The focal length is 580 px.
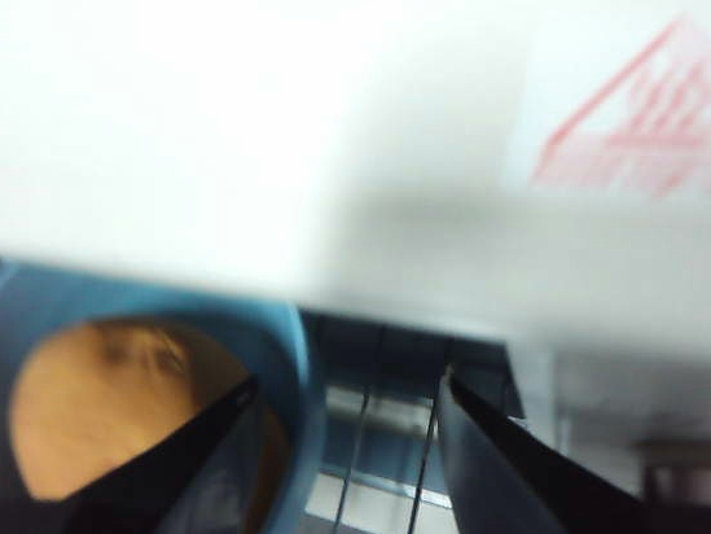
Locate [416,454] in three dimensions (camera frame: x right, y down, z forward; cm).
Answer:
(2.4, 7.5, 23.3)

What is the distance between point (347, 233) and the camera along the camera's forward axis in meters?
0.063

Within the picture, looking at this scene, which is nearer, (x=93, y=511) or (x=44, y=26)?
(x=93, y=511)

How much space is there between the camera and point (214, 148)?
0.073 metres

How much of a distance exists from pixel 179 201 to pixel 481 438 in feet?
0.213

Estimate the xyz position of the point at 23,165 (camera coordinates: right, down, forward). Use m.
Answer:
(-0.047, -0.015, 0.084)

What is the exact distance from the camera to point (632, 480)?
0.354ft

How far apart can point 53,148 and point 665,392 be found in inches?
3.38

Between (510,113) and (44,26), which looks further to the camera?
(44,26)

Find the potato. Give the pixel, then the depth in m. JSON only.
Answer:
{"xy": [101, 403], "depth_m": 0.146}

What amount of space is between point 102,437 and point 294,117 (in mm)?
108

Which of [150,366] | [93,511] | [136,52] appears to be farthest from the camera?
[150,366]

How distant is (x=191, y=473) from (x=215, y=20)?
6.5 centimetres

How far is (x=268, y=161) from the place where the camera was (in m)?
0.070

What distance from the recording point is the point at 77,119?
0.271ft

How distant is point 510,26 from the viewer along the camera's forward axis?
0.065 meters

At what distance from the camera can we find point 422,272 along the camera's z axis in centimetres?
5.9

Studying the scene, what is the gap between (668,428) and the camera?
3.26 inches
